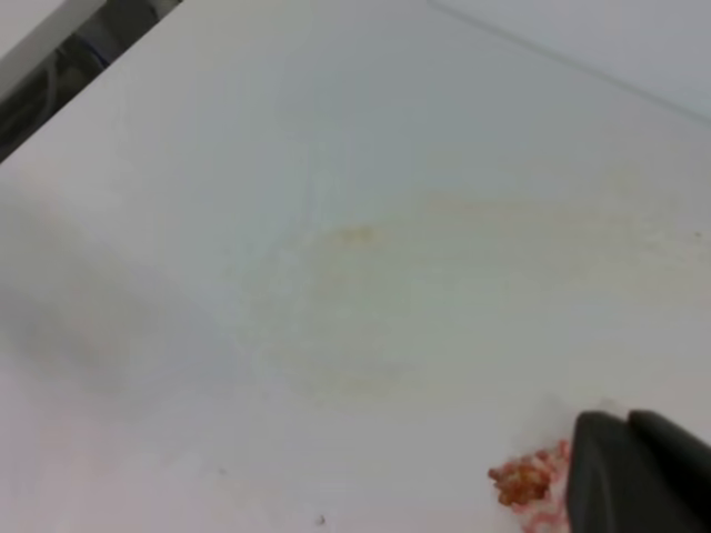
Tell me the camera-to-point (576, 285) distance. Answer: Depth: 0.492 metres.
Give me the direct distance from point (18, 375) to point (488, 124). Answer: Roughly 0.433 metres in a straight line.
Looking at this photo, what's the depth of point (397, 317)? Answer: It's about 0.503 metres away.
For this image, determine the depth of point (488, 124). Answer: Somewhere near 0.574 metres.
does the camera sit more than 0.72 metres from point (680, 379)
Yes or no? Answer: No.
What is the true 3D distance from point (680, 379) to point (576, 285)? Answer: Around 0.092 metres.
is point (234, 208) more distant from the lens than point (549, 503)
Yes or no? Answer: Yes.
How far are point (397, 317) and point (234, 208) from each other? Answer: 0.173 metres or so.
